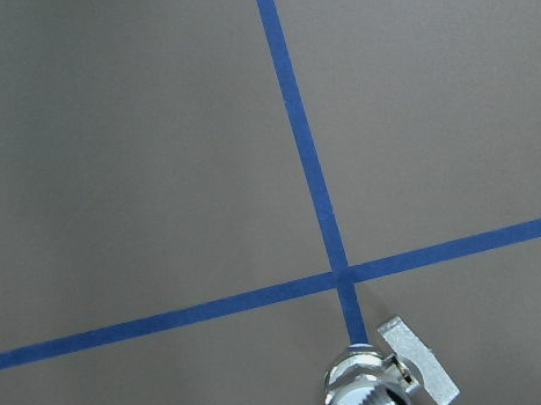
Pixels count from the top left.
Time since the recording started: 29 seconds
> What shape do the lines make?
They make a cross shape.
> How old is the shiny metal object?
The photo can't show how old it is.
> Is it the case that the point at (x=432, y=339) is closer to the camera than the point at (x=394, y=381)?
no
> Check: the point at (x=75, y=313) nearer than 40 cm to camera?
yes
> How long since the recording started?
29 seconds
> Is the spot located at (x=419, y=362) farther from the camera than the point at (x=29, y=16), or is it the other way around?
the point at (x=29, y=16)
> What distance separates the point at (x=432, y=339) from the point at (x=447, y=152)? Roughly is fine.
11 cm
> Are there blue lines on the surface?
Yes, there are.
